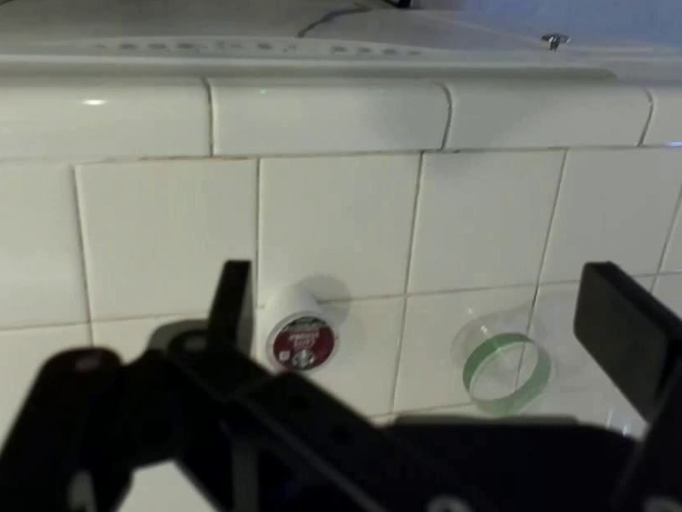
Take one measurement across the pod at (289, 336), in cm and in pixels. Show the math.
Actual span ~ 4.5 cm
Edges: (266, 353), (322, 313)
Span in the image = sqrt((322 - 266)**2 + (353 - 313)**2) = 69 px
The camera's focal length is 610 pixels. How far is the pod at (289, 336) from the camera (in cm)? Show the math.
Depth = focal length * actual span / span in the image = 610 * 4.5 / 69 = 39.8 cm
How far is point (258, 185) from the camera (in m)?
0.396
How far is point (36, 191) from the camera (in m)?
0.364
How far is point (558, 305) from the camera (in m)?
0.497
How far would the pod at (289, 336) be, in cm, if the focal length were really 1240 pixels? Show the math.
Depth = focal length * actual span / span in the image = 1240 * 4.5 / 69 = 80.9 cm
